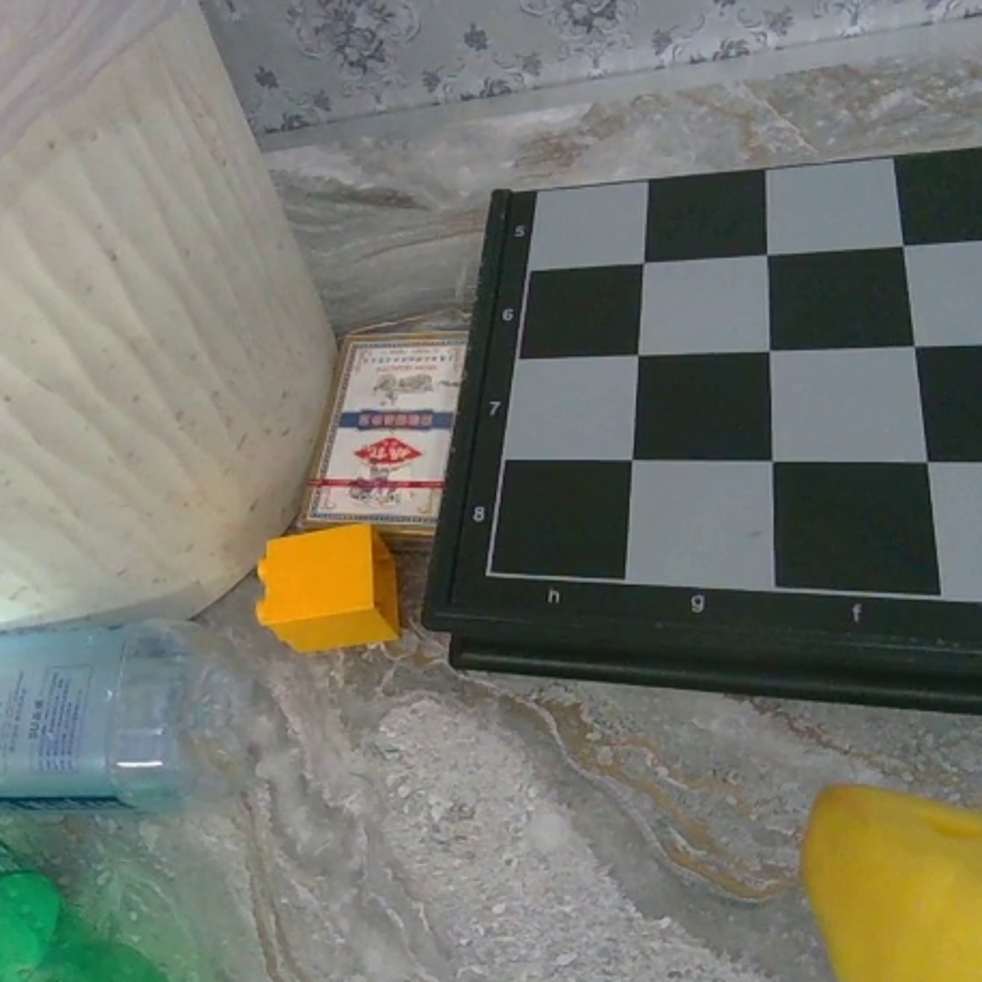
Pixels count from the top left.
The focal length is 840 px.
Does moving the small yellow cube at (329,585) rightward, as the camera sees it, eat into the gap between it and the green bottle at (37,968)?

no

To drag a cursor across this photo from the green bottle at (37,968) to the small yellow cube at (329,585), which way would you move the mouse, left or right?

right

